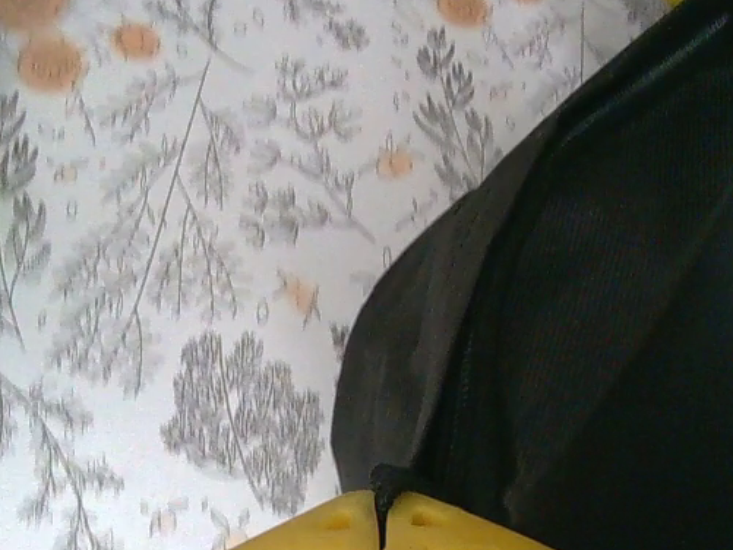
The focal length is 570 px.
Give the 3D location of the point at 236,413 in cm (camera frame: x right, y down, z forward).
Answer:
(-5.0, 5.3, 21.6)

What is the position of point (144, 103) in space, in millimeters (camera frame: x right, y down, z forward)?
(-99, -77, 259)

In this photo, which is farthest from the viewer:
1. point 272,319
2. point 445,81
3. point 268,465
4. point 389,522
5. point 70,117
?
point 445,81

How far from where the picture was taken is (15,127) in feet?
0.810

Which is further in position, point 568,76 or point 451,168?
point 568,76

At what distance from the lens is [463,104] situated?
281 mm

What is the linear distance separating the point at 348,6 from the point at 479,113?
0.086 metres

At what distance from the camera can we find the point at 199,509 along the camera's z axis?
203mm

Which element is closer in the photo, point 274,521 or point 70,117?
point 274,521

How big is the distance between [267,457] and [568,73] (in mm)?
239

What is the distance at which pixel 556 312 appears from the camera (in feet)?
0.615

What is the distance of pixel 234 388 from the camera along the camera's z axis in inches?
8.65

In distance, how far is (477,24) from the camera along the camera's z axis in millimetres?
301

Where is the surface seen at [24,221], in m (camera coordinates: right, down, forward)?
(-0.139, -0.022, 0.233)

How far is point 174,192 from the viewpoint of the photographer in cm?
24.6

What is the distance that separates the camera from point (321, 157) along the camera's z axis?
261 mm

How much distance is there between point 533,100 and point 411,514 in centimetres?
25.3

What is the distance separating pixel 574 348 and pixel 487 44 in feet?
0.593

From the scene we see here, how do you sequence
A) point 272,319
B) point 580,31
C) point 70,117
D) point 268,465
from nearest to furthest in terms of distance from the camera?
point 268,465, point 272,319, point 70,117, point 580,31

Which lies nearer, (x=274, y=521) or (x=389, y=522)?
(x=389, y=522)

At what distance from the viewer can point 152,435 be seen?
0.210 meters

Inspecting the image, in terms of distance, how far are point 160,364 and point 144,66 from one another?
0.459 feet

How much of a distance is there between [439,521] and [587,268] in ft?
0.444
